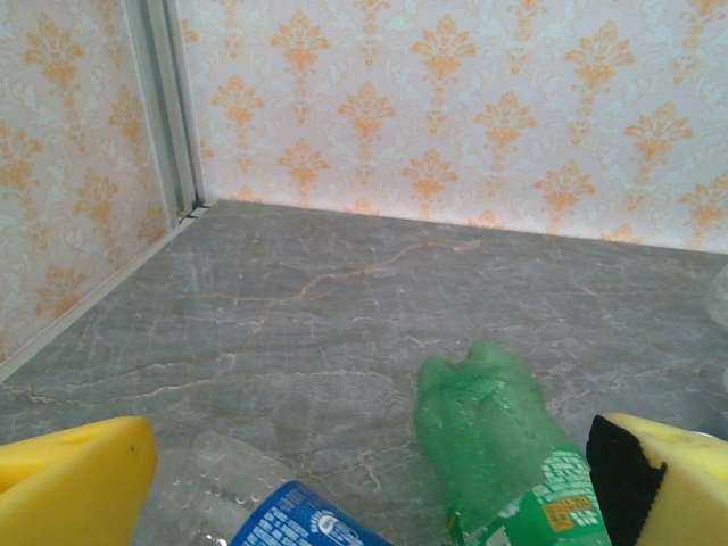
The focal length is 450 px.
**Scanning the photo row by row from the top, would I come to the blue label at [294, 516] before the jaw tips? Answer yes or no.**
No.

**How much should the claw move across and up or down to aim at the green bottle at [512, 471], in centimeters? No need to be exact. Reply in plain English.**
5 cm to the right and 6 cm down to line up with the green bottle at [512, 471].

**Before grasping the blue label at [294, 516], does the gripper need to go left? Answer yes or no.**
Yes

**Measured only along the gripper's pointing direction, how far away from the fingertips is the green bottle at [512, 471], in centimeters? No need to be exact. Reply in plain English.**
4 cm from the fingertips.

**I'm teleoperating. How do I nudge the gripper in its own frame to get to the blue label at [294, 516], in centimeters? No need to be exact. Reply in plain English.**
The fingertips will meet the blue label at [294, 516] after a gripper-frame move of 2 cm to the left, 6 cm down and 2 cm forward.

